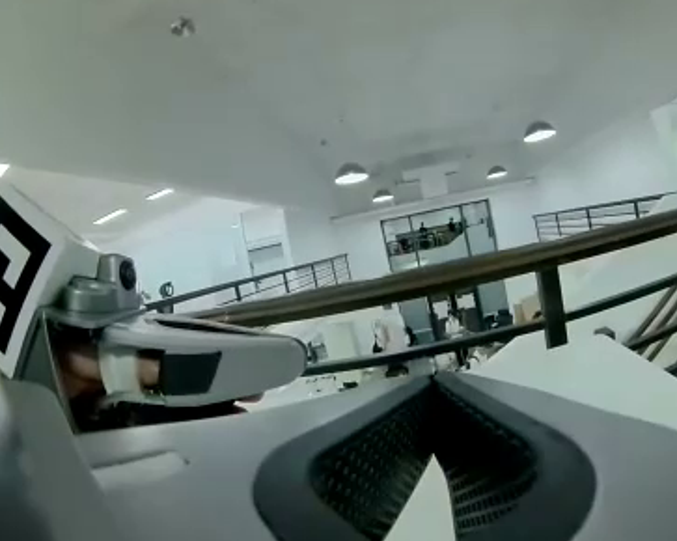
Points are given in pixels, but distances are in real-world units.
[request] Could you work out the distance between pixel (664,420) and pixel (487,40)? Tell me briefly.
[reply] distance from pixel (664,420) to pixel (487,40) is roughly 415 cm
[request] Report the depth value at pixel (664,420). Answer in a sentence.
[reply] The estimated depth of pixel (664,420) from the camera is 20 cm.
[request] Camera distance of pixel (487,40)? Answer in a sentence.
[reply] Relative to the camera, pixel (487,40) sits at a depth of 253 cm.
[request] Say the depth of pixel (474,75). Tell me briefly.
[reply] Along the camera's viewing axis, pixel (474,75) is 323 cm out.
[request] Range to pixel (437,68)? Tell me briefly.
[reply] Measured from the camera, pixel (437,68) is 315 cm away.
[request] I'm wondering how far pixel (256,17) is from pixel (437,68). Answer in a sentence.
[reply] The real-world distance between pixel (437,68) and pixel (256,17) is approximately 239 cm.
